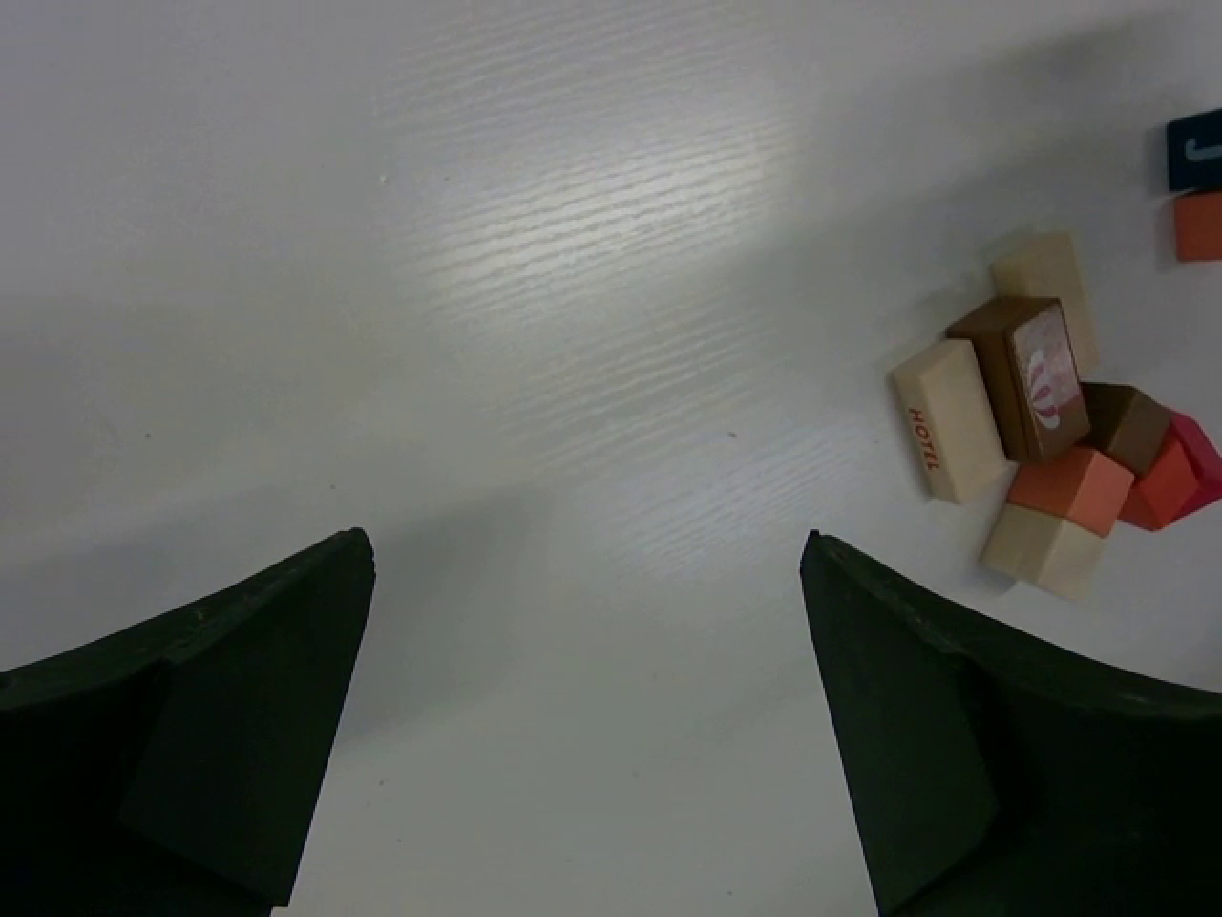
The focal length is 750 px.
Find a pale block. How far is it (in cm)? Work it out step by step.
Location: (940, 386)
Edges: (928, 349), (972, 498)
Size in the image = √((972 − 928)² + (498 − 349)²) = 155 px
Real size ≈ 6.3 cm
Depth = focal length × real size / size in the image = 750 × 6.3 / 155 = 30.5 cm
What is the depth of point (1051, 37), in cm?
28.8
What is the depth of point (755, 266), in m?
0.258
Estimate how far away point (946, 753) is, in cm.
8.6
